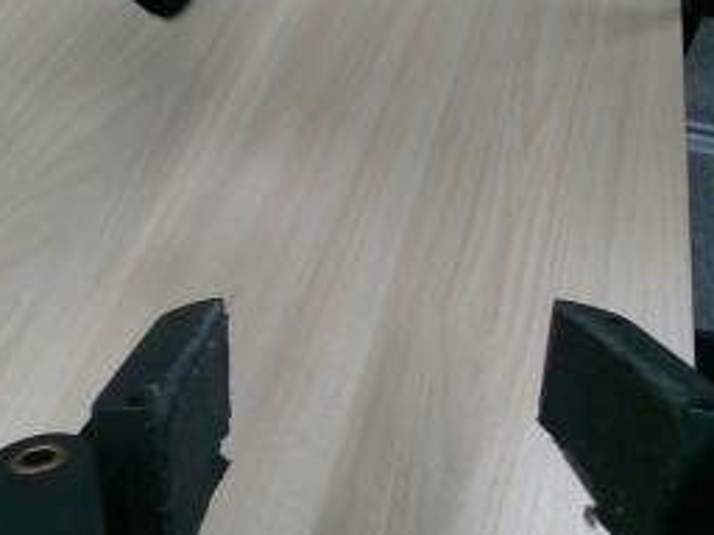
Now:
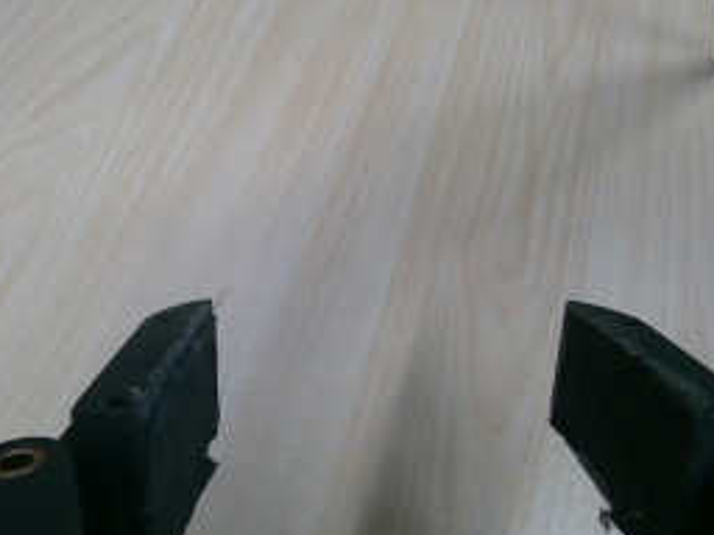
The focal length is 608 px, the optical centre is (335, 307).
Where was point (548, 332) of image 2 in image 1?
[515, 388]
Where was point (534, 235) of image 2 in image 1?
[506, 295]
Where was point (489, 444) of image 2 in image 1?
[459, 491]
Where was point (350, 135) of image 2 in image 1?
[341, 195]
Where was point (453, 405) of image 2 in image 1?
[427, 454]
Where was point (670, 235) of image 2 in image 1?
[631, 298]
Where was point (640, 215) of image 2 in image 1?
[604, 279]
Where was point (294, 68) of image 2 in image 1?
[291, 129]
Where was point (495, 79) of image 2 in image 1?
[476, 144]
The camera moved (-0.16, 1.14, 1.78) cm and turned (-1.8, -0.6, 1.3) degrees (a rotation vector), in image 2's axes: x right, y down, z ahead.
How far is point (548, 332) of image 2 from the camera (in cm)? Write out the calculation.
In image 1: (515, 388)
Lens distortion: small
Corrected for the turn = (515, 388) rotated by (1.8, 0.6, -1.3) degrees = (523, 365)
Shift in y = 365 - 332 = 33 px
Pixels from centre = 365 - 307 = 58 px
Depth = (focal length × move down - pixels from centre × move ahead) / shift = (608 × 1.14 - 58 × 1.78) / 33 = (693.12 - 103.24) / 33 = 589.88 / 33 = 17.9 cm
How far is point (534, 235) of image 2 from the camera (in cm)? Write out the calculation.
In image 1: (506, 295)
Lens distortion: small
Corrected for the turn = (506, 295) rotated by (1.8, 0.6, -1.3) degrees = (513, 272)
Shift in y = 272 - 235 = 37 px
Pixels from centre = 272 - 307 = -35 px
Depth = (focal length × move down - pixels from centre × move ahead) / shift = (608 × 1.14 - (-35) × 1.78) / 37 = (693.12 - (-62.3)) / 37 = 755.42 / 37 = 20.4 cm
